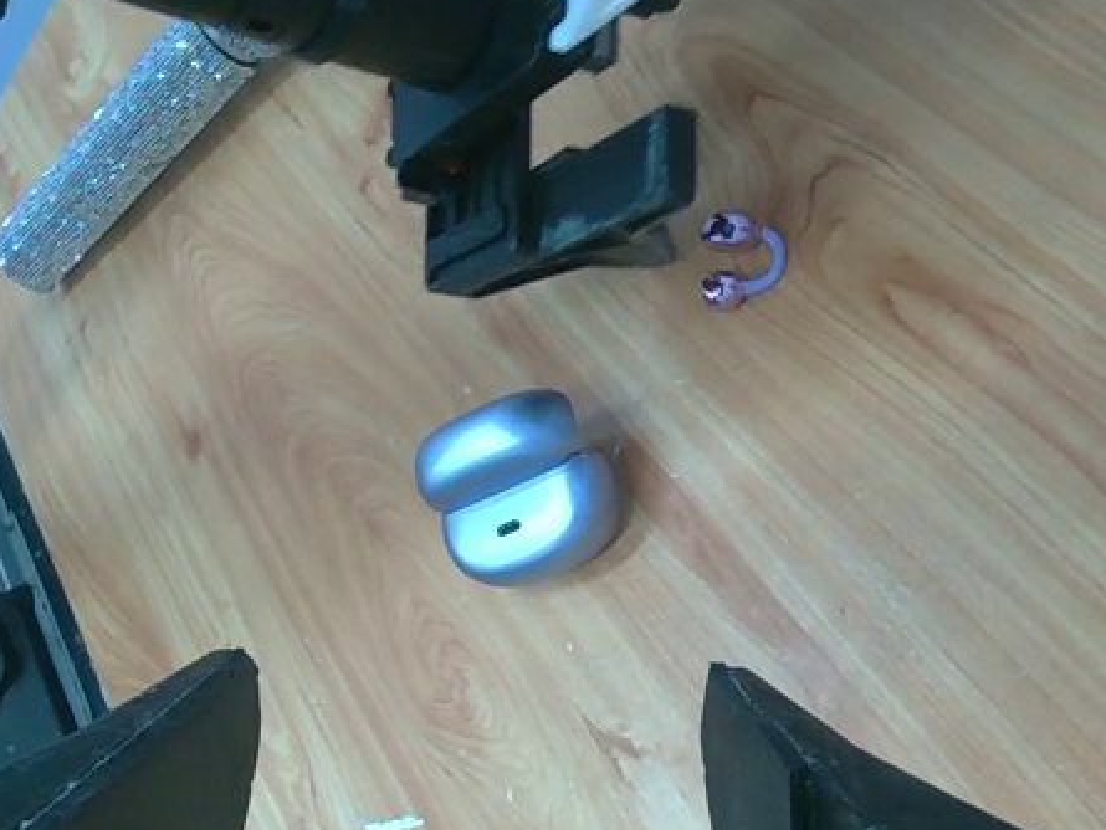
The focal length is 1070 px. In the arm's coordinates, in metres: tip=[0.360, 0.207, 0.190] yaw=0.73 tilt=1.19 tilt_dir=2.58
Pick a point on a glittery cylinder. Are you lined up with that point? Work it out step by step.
Glittery cylinder: at (190, 75)
Going straight down, the gripper lands at: (868, 735)
Offset right in the image ≈ -0.272 m
Offset up in the image ≈ 0.302 m
Image right, in the arm's axes = (cos(yaw), sin(yaw)) = (cos(0.73), sin(0.73)) = (0.745, 0.667)
Image up, in the arm's axes = (-sin(yaw), cos(yaw)) = (-0.667, 0.745)
Move = offset right · image right + offset up · image up = -0.272 · (0.745, 0.667) + 0.302 · (-0.667, 0.745) = (-0.404, 0.044) m
Target = tip + move = (0.360, 0.207) + (-0.404, 0.044) = (-0.044, 0.251) m
Distance to move = √((-0.404)² + 0.044²) = 0.406 m
Lined up (within 0.02 m)? 0.406 ≥ 0.02, so no
